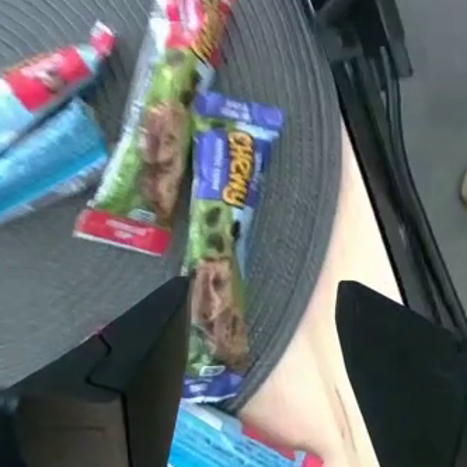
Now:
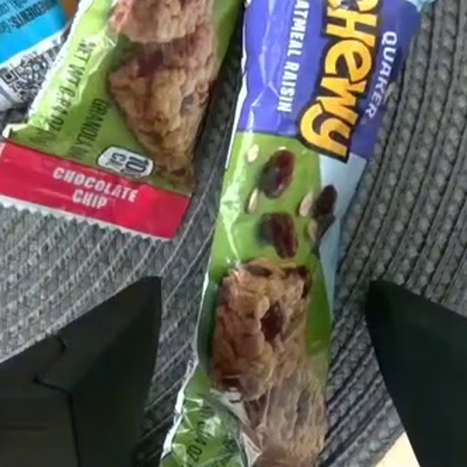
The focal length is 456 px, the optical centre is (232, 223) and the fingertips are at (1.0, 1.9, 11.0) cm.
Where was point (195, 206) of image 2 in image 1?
[173, 237]
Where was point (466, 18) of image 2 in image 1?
[295, 141]
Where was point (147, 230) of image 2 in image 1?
[149, 250]
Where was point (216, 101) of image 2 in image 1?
[183, 186]
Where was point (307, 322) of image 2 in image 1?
[232, 283]
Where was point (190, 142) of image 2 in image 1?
[171, 204]
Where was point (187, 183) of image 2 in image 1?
[169, 224]
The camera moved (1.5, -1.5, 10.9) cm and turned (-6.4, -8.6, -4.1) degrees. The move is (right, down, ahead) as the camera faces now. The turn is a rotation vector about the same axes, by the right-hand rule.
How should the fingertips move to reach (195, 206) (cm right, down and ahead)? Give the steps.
In image 1: (173, 237)
Lens distortion: small
Corrected for the turn = (173, 237) rotated by (6.4, 8.6, 4.1) degrees = (243, 184)
Shift in x = 243 - 195 = 48 px
Pixels from centre = 243 - 232 = 11 px
Depth = (focal length * move right - pixels from centre * move ahead) / shift = (456 * 1.5 - 11 * 10.9) / 48 = (684 - 119.9) / 48 = 564.1 / 48 = 11.8 cm
Right of the camera = (x - centre x) * depth / focal length = (195 - 232) * 11.8 / 456 = -1.0 cm
Down from the camera = (y - centre y) * depth / focal length = (206 - 223) * 11.8 / 456 = -0.4 cm
From the fingertips = (right, down, depth) - fingertips = (-1.0, -0.4, 11.8) - (1.0, 1.9, 11.0) = (-2.0, -2.3, 0.8) cm
Between the fingers? no
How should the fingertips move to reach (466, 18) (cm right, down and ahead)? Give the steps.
In image 1: (295, 141)
Lens distortion: small
Corrected for the turn = (295, 141) rotated by (6.4, 8.6, 4.1) degrees = (378, 91)
Shift in x = 378 - 466 = -88 px
Pixels from centre = 378 - 232 = 146 px
Depth = (focal length * move right - pixels from centre * move ahead) / shift = (456 * 1.5 - 146 * 10.9) / (-88) = (684 - 1591.4) / (-88) = -907.4 / (-88) = 10.3 cm
Right of the camera = (x - centre x) * depth / focal length = (466 - 232) * 10.3 / 456 = 5.3 cm
Down from the camera = (y - centre y) * depth / focal length = (18 - 223) * 10.3 / 456 = -4.6 cm
From the fingertips = (right, down, depth) - fingertips = (5.3, -4.6, 10.3) - (1.0, 1.9, 11.0) = (4.3, -6.5, -0.7) cm
Between the fingers? no
